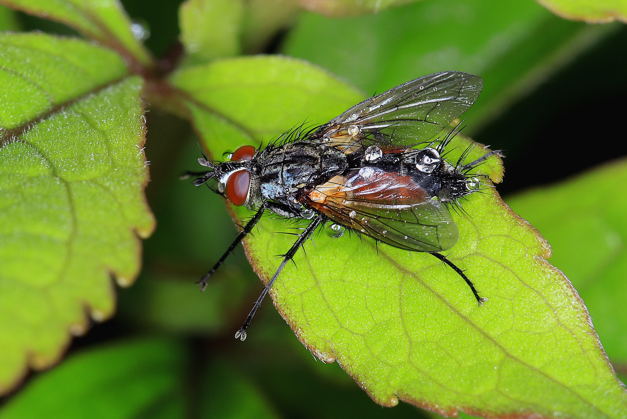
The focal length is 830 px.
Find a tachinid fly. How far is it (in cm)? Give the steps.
Pixel: (362, 172)
Edge pixels: (197, 184), (498, 152)
Apparent size = √((498 - 197)² + (184 - 152)²) = 303 px
Actual size ≈ 1.1 cm
Distance = focal length · actual size / apparent size = 830 · 1.1 / 303 = 3.0 cm
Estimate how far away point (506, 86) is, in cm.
3.1
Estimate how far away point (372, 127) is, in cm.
3.1
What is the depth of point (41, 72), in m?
0.024
